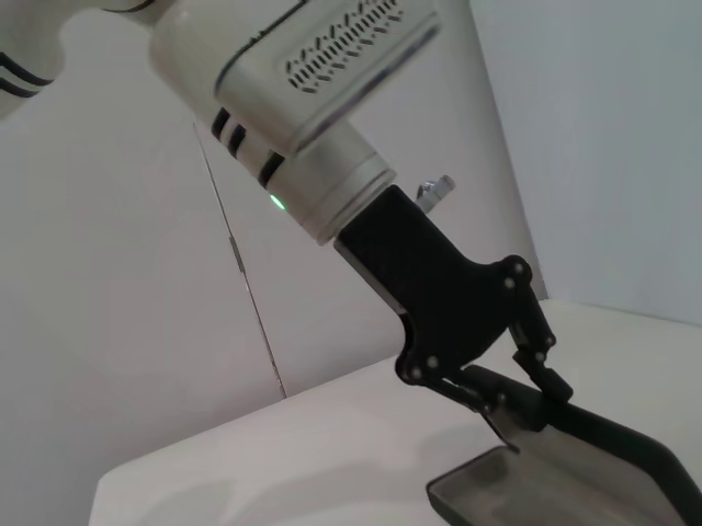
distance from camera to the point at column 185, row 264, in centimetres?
Looks like 81.9 centimetres.
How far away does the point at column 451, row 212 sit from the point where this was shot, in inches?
Roughly 35.6 inches from the viewpoint.
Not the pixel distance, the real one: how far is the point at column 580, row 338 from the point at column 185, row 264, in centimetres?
My estimate is 47.4 centimetres.
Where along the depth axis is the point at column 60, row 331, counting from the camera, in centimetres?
That's 79.0 centimetres.
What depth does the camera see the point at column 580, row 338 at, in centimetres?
Roughly 74.8 centimetres.
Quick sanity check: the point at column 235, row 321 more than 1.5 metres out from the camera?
no
